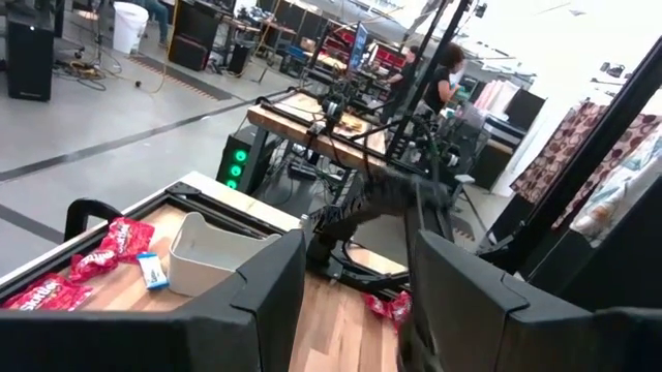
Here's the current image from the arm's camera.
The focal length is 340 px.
The spot at pixel (61, 171) is how far from the camera? Reply in plain English.
Answer: Somewhere near 2.05m.
Give me the range from the camera to the spot at pixel (25, 44). Reply in plain English.
Answer: I'd estimate 2.46m.
How distant is the spot at pixel (25, 44) from the spot at pixel (192, 66)? Reply in plain English.
Answer: Somewhere around 2.76m.
From where this photo was taken, how far away is the spot at pixel (83, 296)? Reply in plain English.
Answer: Around 0.49m.
In this picture, how far from the camera is the spot at pixel (192, 66)? Reply in plain English.
Answer: Roughly 5.10m from the viewpoint.
Is the camera closer to the spot at pixel (427, 286) than to the spot at pixel (600, 212)?
Answer: yes
Say the depth of the spot at pixel (19, 27). Reply in plain English.
Answer: Its depth is about 2.39m.
